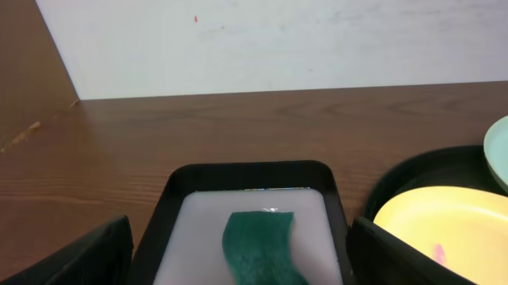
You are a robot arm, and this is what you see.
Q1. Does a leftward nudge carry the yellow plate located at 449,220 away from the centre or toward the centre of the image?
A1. toward the centre

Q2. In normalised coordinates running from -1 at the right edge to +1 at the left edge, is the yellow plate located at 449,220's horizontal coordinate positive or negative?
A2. negative

